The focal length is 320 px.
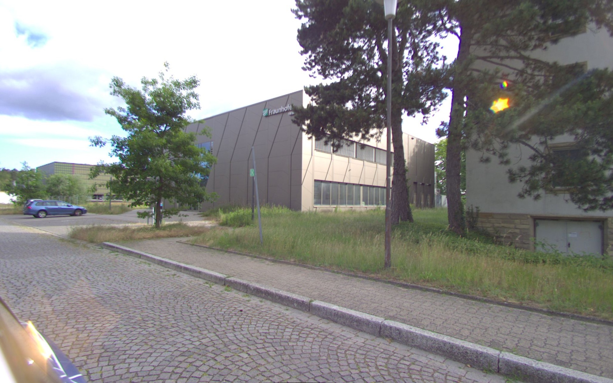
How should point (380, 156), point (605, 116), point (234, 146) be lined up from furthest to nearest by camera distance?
point (380, 156)
point (234, 146)
point (605, 116)

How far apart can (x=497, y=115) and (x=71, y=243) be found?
14170mm

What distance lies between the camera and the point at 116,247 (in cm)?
997

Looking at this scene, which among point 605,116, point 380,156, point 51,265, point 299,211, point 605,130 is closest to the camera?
point 51,265

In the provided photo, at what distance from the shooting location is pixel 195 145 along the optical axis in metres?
16.0

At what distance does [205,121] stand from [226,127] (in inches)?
662

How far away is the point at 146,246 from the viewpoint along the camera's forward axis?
1003 centimetres

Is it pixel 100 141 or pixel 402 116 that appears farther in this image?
pixel 100 141

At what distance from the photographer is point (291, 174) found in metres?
25.7

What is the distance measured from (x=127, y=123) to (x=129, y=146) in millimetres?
2087

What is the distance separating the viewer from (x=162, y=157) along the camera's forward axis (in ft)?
46.4

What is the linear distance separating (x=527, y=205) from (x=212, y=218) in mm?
19999

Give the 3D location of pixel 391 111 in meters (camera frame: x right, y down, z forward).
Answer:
(1.74, -1.49, 6.20)

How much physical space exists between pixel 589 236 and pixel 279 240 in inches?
566

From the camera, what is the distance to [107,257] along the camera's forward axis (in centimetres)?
874

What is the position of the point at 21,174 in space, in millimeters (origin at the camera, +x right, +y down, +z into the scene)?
(-31406, -1715, 35733)

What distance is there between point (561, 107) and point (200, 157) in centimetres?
1304

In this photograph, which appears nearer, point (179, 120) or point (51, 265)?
point (51, 265)

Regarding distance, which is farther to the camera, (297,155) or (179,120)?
(297,155)

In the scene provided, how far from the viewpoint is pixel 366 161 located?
3241 centimetres

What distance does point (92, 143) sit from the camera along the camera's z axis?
12665 mm

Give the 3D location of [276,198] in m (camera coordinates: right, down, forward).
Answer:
(-2.12, 0.64, 26.80)

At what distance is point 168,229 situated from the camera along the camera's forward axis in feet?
45.0
